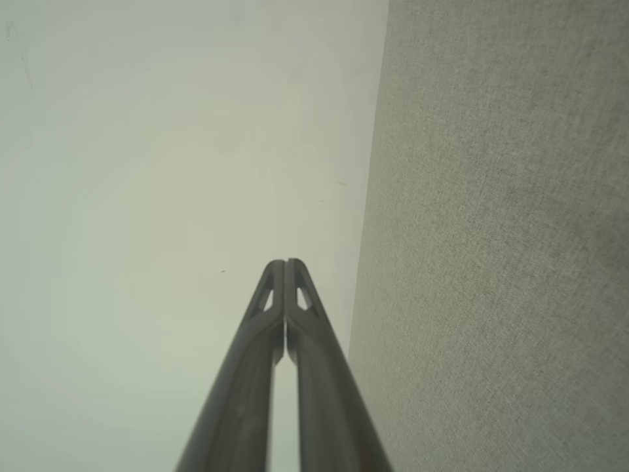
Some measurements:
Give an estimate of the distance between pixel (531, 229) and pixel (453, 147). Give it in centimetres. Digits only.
8.7

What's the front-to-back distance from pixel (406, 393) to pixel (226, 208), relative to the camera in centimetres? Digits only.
23.8

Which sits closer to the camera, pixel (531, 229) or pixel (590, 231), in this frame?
pixel (590, 231)

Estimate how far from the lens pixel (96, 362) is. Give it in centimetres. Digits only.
59.6

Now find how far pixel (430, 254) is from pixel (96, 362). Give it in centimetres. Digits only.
67.1

